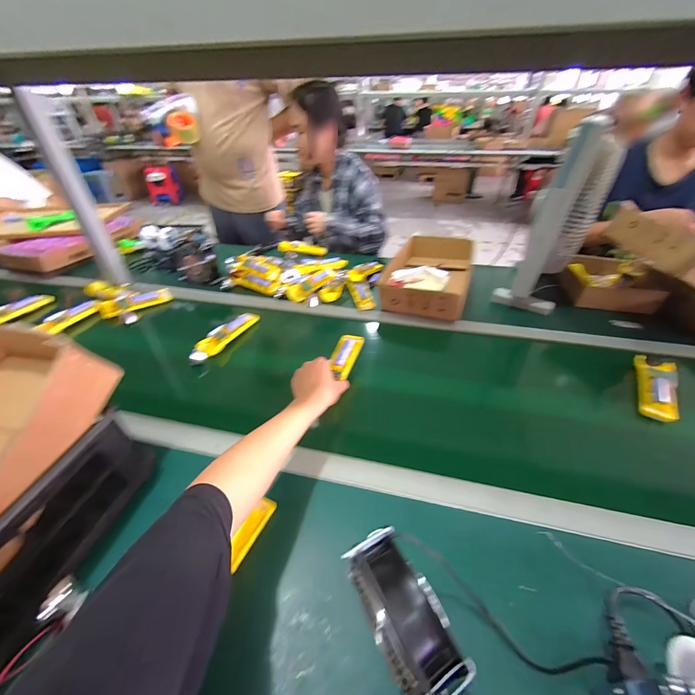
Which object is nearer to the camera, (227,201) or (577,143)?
(577,143)

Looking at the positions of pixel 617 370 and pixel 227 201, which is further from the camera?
pixel 227 201

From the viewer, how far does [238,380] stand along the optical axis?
2.04 metres

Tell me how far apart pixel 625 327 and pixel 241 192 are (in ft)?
4.60

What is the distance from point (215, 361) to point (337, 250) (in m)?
0.70

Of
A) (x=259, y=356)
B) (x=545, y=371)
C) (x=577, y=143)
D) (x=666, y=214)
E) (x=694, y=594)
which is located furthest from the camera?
(x=259, y=356)

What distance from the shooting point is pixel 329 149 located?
1081 millimetres

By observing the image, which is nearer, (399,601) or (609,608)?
(399,601)

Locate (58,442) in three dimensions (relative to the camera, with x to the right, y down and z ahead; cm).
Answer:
(-33.2, 10.9, 35.5)

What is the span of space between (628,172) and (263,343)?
1.84m

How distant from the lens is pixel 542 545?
1.300 ft

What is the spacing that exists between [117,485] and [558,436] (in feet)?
3.42

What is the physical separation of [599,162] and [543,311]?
332 mm

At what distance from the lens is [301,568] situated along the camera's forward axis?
38.7cm

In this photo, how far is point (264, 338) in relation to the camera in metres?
1.97

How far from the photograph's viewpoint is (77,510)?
38.6 cm

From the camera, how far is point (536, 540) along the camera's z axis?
400 millimetres

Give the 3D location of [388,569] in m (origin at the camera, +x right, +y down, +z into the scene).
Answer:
(0.038, 0.207, 0.288)

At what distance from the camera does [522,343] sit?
99.2 cm

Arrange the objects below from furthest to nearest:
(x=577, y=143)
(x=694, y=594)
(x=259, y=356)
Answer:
1. (x=259, y=356)
2. (x=577, y=143)
3. (x=694, y=594)

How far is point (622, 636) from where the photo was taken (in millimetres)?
294

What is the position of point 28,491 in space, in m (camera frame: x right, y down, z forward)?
(-0.339, 0.153, 0.328)

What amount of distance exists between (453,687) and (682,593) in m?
0.33
